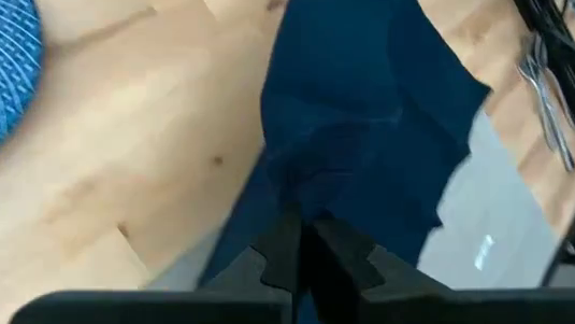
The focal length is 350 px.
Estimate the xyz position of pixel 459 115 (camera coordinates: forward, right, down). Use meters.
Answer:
(0.476, 0.230, -0.062)

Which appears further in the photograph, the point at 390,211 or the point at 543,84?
the point at 543,84

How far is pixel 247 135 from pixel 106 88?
12.4 centimetres

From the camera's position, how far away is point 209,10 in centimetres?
31.7

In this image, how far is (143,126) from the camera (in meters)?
0.28

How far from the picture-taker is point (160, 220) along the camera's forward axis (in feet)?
0.90

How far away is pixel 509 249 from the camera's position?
496 mm

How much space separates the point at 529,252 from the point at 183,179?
1.661 ft

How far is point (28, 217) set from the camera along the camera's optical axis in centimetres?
23.1

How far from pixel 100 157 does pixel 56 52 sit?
0.281ft

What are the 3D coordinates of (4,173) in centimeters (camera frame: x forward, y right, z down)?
(22.7, -19.4, 0.8)

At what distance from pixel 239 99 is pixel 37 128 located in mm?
162

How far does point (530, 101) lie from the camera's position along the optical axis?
0.58m

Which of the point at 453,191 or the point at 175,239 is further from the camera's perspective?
the point at 453,191

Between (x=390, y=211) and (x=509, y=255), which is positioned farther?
(x=509, y=255)

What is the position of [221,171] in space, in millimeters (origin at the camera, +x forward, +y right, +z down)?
(305, -58, 8)

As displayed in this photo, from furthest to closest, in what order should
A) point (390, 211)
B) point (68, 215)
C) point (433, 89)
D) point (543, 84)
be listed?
point (543, 84)
point (433, 89)
point (390, 211)
point (68, 215)

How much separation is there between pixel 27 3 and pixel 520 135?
62.9 cm

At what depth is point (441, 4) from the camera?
1.615 ft

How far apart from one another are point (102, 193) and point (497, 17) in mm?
616

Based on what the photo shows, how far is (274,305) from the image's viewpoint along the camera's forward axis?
3.4 centimetres

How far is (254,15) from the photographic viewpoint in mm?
340

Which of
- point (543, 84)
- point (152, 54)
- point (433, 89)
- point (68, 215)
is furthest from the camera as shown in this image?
point (543, 84)
